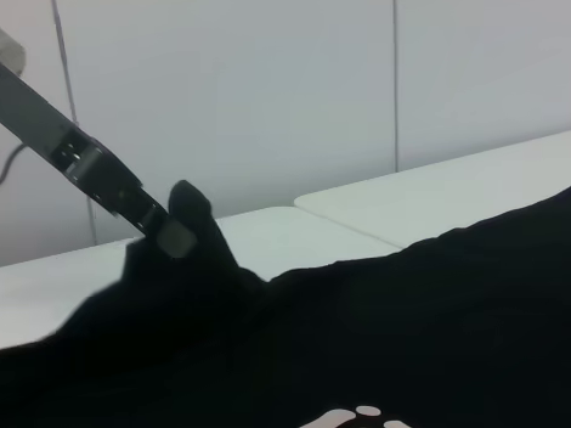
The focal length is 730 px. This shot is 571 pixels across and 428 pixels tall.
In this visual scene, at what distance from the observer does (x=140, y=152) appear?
2.639 ft

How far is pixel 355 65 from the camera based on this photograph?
2.938 ft

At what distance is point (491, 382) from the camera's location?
1.446 ft

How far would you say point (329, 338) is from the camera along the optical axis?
504mm

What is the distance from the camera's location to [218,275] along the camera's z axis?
0.528 meters

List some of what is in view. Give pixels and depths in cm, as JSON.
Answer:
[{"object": "pale wall", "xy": [348, 56], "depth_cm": 88.8}]

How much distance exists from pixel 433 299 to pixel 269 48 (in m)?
0.402

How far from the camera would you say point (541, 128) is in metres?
1.053

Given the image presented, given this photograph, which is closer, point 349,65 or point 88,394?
point 88,394

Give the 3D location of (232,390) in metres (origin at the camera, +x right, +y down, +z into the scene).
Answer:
(-0.032, 0.108, 0.446)

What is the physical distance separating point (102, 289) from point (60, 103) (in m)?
0.238

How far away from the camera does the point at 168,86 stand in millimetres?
802

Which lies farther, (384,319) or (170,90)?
(170,90)

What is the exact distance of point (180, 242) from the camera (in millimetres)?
509

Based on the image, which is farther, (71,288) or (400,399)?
(71,288)

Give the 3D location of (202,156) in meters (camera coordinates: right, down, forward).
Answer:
(-0.095, -0.066, 0.837)

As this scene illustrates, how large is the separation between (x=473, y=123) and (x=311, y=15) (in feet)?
0.931

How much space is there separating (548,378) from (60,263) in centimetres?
46.5
